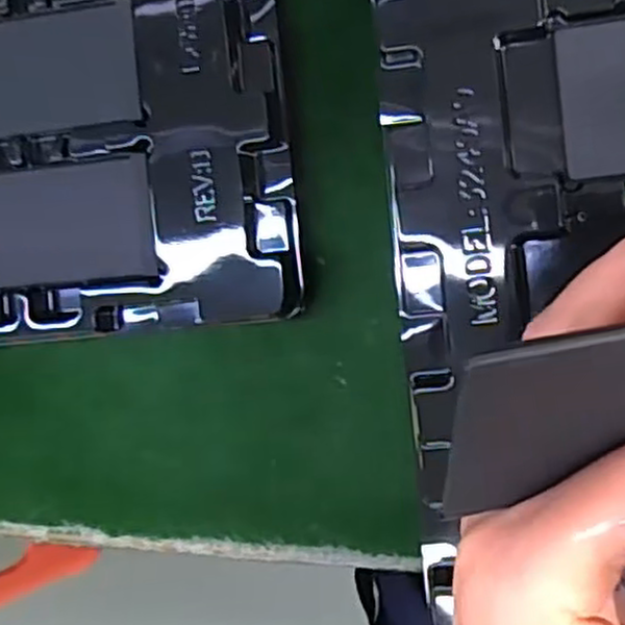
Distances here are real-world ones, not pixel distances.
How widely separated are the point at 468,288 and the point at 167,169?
0.447 feet

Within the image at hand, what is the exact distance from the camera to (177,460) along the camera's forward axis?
1.112 feet

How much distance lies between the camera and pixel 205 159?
298 millimetres

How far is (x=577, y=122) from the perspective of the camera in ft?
0.72

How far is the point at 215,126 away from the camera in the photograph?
0.971ft

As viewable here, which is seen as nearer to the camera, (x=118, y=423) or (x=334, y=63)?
(x=334, y=63)

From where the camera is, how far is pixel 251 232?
29.7cm

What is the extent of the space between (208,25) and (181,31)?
0.44 inches

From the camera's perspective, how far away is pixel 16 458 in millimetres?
367

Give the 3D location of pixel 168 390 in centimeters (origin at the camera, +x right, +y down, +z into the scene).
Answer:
(-5.9, 3.1, 33.5)

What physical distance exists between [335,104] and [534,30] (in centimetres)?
10.5

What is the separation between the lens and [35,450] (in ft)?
1.19

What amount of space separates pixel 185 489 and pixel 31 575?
0.82 m

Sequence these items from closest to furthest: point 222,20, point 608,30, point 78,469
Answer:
point 608,30 < point 222,20 < point 78,469

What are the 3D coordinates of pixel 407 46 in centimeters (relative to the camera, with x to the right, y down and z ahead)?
(3.0, -8.3, 23.1)

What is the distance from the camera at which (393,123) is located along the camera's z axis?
243 millimetres

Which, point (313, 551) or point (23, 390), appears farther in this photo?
point (23, 390)

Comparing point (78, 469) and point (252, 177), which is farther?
point (78, 469)

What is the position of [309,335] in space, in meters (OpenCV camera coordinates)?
(0.000, 0.009, 0.316)

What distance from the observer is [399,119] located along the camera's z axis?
243 millimetres

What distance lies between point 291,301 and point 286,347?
0.02m

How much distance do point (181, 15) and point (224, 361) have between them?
13.8cm

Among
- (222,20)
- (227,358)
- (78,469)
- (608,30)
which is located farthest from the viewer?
(78,469)
